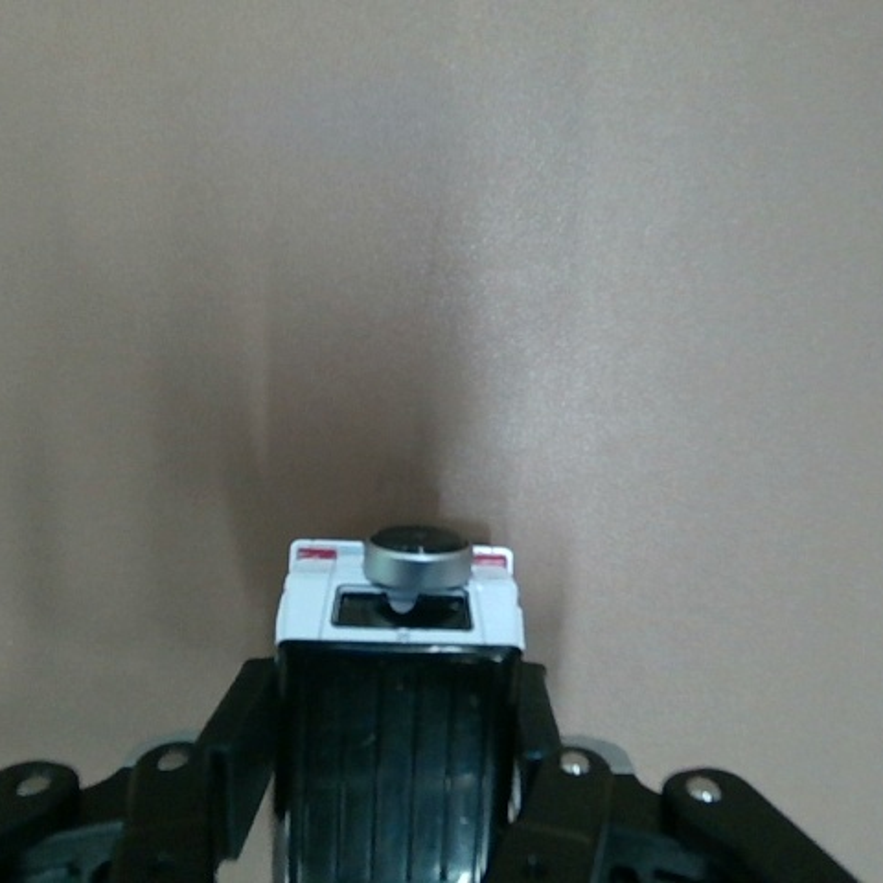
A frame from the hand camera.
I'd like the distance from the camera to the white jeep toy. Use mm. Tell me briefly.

Approximately 126 mm.

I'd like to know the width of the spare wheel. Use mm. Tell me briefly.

Somewhere near 20 mm.

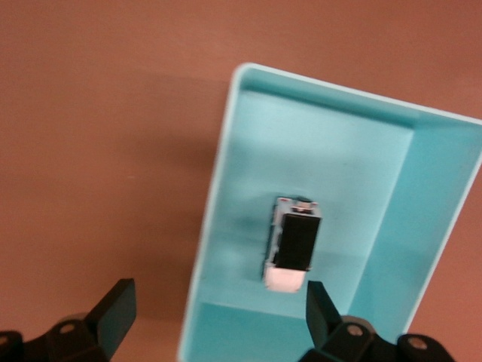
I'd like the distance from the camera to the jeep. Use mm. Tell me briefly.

Approximately 336 mm.

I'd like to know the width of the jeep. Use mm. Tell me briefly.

Somewhere near 56 mm.

